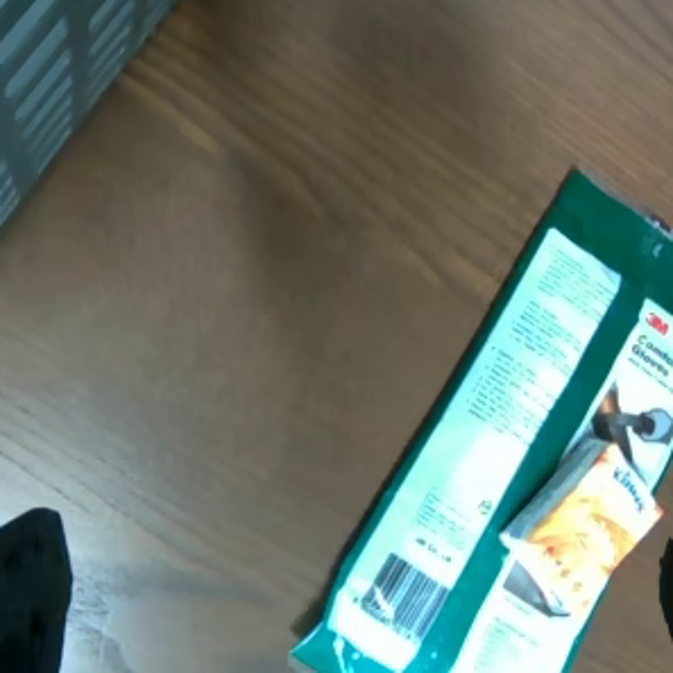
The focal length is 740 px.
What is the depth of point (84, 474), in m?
0.340
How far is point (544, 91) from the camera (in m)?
0.433
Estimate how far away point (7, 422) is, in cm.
33.4
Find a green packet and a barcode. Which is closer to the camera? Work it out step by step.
Green packet: at (615, 320), depth ≈ 41.5 cm
Barcode: at (402, 603), depth ≈ 36.0 cm
Depths: 36.0 < 41.5
Closer: barcode
